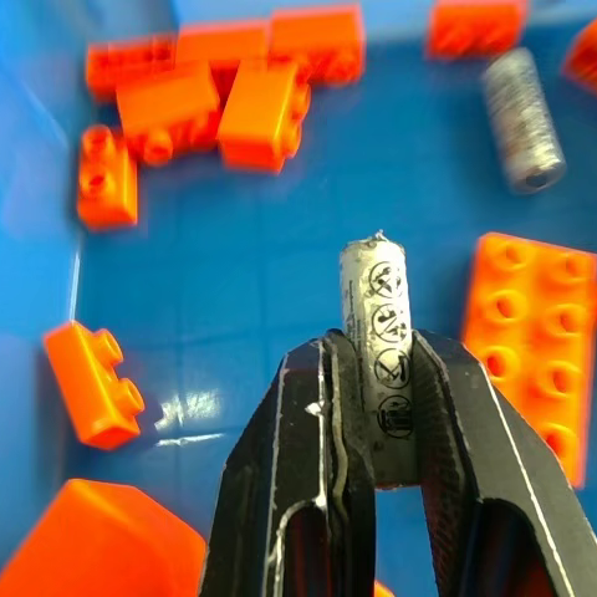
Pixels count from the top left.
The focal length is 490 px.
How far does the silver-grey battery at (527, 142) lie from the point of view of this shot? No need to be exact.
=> 0.15 m.
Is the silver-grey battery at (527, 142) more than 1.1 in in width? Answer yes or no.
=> No.
